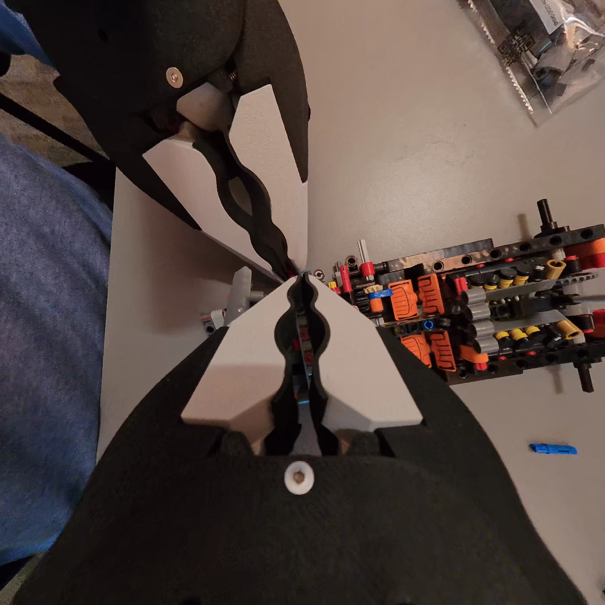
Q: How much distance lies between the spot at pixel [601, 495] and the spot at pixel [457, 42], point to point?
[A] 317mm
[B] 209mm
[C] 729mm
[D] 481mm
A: [A] 317mm
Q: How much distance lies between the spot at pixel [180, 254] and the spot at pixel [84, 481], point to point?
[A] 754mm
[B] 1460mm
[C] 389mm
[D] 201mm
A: [D] 201mm
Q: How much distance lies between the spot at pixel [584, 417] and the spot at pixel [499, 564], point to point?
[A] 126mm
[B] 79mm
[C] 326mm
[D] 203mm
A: [D] 203mm
